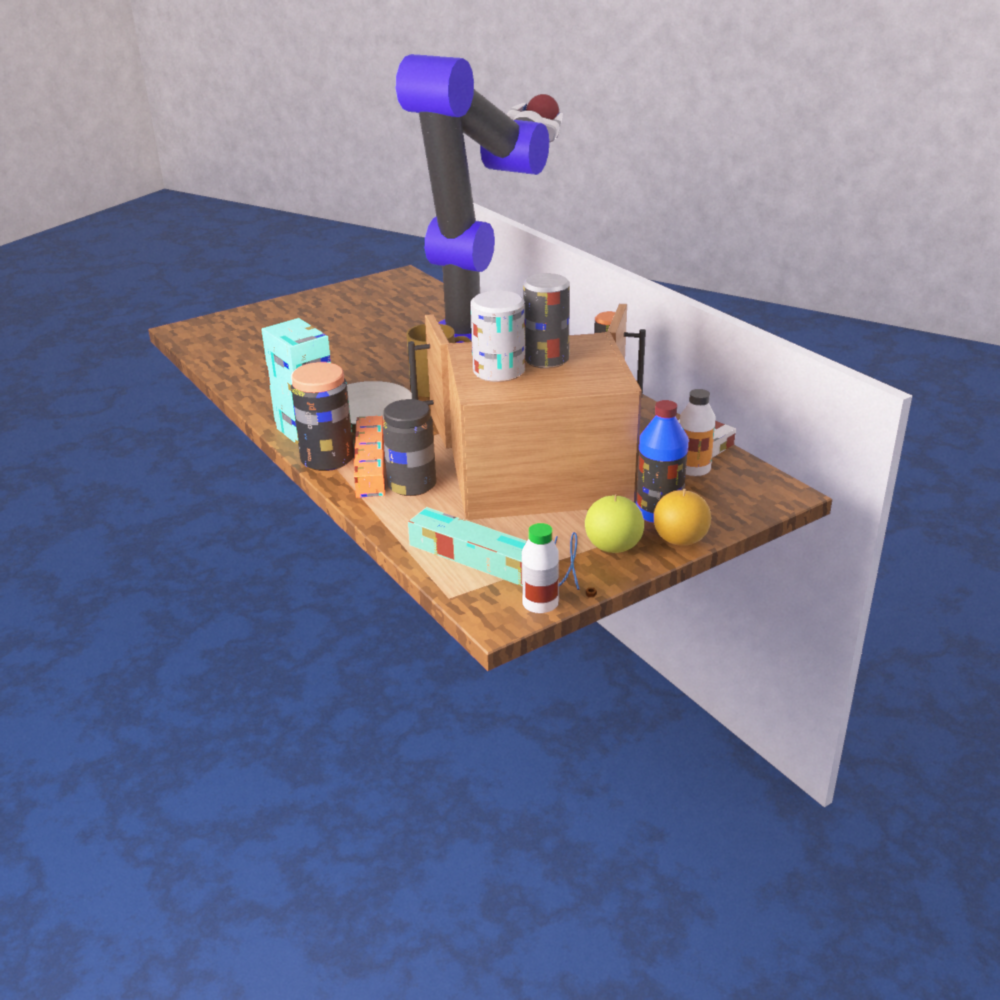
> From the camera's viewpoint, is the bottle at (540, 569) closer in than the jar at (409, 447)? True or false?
true
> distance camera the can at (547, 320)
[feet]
approx. 5.1 feet
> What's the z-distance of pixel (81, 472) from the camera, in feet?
approx. 10.3 feet
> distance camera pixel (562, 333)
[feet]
approx. 5.1 feet
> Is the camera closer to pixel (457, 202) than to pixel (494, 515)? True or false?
false
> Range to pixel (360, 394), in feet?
approx. 6.3 feet
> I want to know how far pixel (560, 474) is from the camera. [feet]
approx. 5.1 feet
